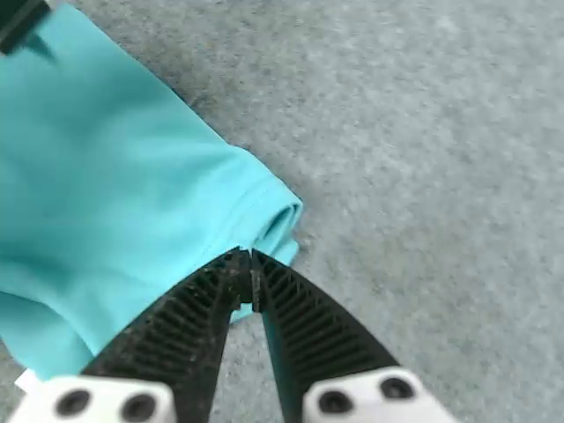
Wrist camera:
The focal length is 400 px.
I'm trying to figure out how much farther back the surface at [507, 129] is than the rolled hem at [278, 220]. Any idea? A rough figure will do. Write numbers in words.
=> Four centimetres.
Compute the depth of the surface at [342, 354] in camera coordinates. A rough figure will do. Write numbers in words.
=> Nine centimetres.
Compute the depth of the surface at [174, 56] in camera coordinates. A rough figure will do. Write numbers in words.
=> Twenty-three centimetres.
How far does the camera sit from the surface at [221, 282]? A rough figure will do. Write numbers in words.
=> Eleven centimetres.
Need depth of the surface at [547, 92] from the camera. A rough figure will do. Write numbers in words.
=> Twenty-eight centimetres.
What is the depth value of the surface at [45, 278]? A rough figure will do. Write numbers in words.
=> Twenty-one centimetres.
